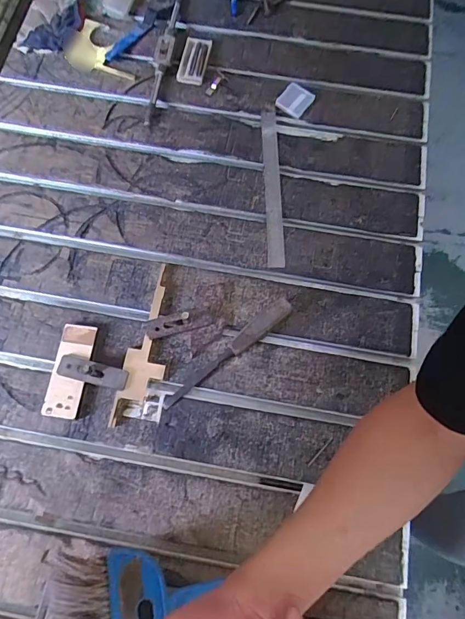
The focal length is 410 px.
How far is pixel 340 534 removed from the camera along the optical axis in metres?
0.360

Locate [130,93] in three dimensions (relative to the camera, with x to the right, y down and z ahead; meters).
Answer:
(-0.189, -0.400, 0.757)

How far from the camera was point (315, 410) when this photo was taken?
1.921ft

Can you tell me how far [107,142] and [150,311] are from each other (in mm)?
330

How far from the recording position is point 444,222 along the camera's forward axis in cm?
153.3

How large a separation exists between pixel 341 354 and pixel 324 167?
0.328m

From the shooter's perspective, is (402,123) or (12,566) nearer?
(12,566)

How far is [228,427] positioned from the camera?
574 millimetres

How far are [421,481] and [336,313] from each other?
30.7cm

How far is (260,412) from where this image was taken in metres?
0.585

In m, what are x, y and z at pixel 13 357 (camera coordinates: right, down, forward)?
(-0.323, 0.072, 0.605)

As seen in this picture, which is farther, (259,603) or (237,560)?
(237,560)

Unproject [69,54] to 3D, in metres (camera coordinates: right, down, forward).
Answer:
(-0.305, -0.477, 0.766)

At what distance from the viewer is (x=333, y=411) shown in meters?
0.585

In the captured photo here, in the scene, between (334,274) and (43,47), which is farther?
(43,47)

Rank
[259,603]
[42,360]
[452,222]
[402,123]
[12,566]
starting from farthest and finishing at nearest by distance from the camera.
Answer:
[452,222] > [402,123] > [42,360] > [12,566] > [259,603]

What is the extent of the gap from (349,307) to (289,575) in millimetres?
386

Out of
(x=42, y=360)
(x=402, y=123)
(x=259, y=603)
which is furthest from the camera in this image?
(x=402, y=123)

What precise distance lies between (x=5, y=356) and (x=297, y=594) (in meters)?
0.498

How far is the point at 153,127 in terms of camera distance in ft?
2.361

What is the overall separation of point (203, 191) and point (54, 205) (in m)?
0.247

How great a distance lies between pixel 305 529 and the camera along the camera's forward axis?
0.363 m

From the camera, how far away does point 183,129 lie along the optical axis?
2.351 ft
